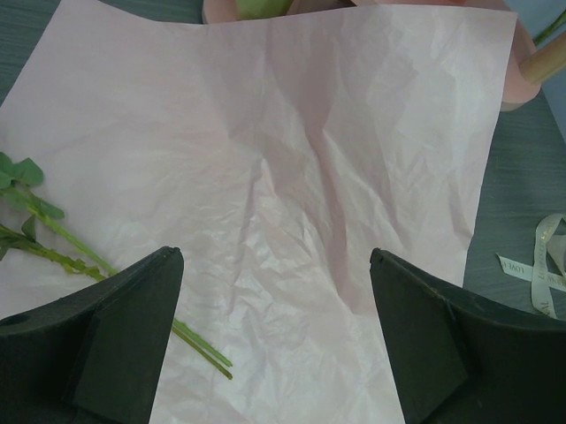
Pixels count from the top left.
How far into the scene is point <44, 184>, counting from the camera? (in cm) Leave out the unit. 33.8
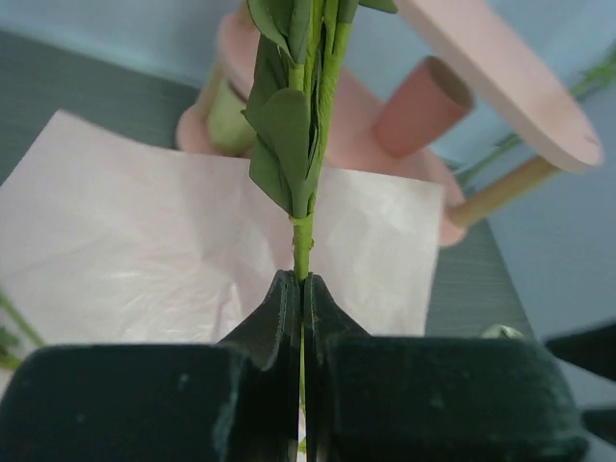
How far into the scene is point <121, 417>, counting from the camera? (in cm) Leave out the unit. 3.0
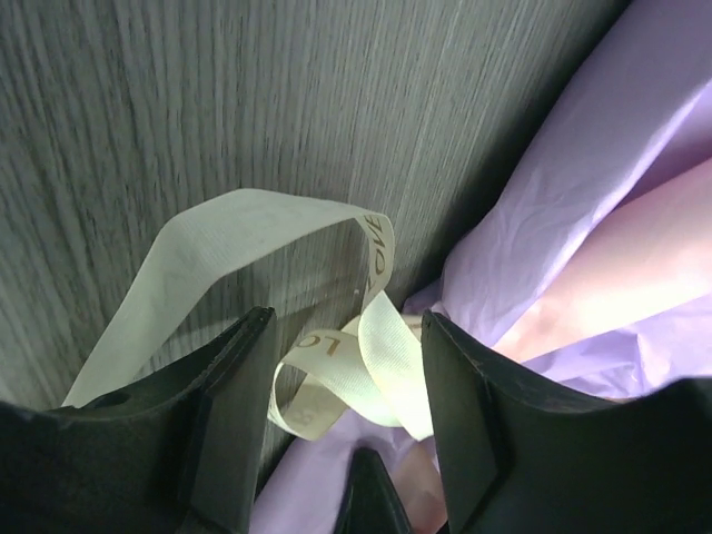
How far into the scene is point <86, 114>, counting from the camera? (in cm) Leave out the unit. 8.3
